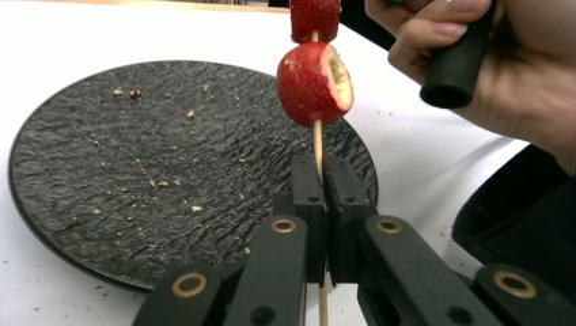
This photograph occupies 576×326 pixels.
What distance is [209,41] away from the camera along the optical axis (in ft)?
1.147

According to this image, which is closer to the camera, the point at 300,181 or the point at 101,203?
the point at 300,181

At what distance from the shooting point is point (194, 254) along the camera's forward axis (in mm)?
133

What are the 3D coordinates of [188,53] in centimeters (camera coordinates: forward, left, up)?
(31.2, 10.6, 11.6)

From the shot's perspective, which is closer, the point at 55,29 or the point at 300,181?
the point at 300,181

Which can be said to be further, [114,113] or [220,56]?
[220,56]

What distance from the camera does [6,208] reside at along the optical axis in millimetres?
143

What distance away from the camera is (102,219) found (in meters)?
0.133

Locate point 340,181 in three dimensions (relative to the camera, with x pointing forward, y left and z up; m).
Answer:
(0.088, -0.015, -0.005)

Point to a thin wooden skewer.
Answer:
(317, 146)

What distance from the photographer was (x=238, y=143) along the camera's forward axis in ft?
0.688

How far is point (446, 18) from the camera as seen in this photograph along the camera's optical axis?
136 millimetres

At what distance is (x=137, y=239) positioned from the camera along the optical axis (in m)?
0.131

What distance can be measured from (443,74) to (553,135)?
0.188 ft

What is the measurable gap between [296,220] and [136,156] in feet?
0.451

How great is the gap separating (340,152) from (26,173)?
0.180 m

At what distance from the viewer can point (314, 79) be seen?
0.095m

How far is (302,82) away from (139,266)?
3.80 inches
